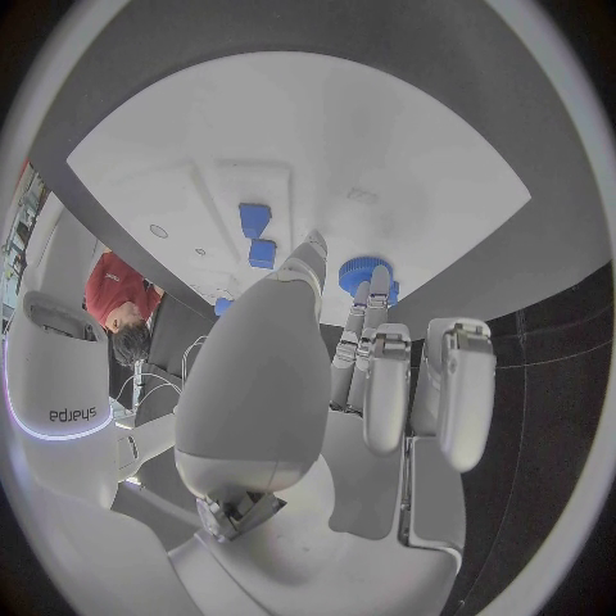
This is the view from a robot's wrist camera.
When you look at this picture and think about how far things are from the camera, which would you say is nearer, the gear near (363, 272) or the spot at pixel (253, 135)?
The spot at pixel (253, 135).

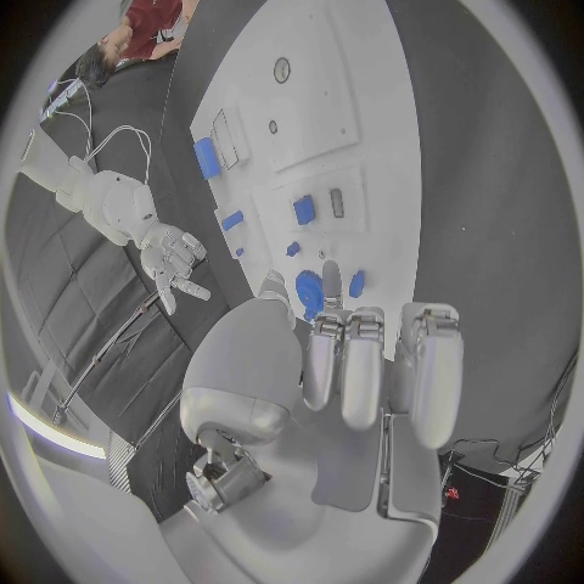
When you look at this picture and think about how far things are from the camera, which would you say is nearer, the peg near (355, 284) or the spot at pixel (415, 213)?
The spot at pixel (415, 213).

